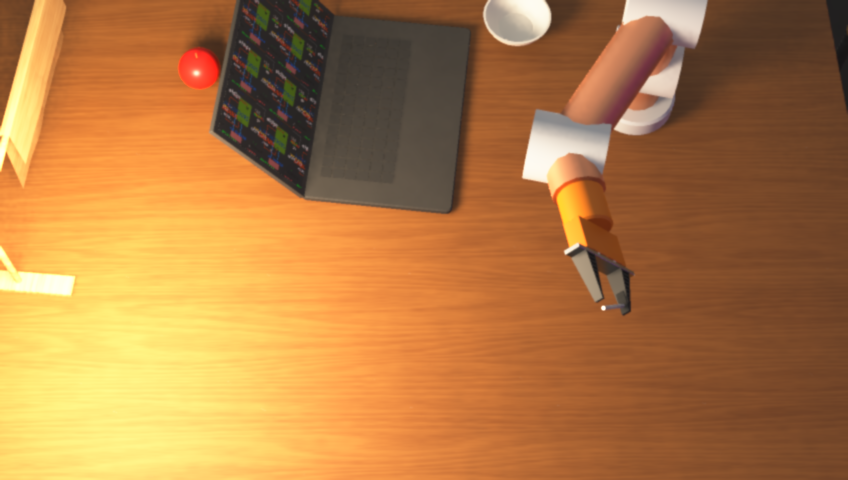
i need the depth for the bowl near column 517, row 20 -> 2.13 m.
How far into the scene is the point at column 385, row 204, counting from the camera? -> 1.97 m.
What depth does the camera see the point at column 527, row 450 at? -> 1.81 m.
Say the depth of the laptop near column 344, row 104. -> 2.04 m.
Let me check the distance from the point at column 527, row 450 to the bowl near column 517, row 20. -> 0.73 m.
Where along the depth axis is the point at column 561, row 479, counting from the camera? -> 1.80 m.
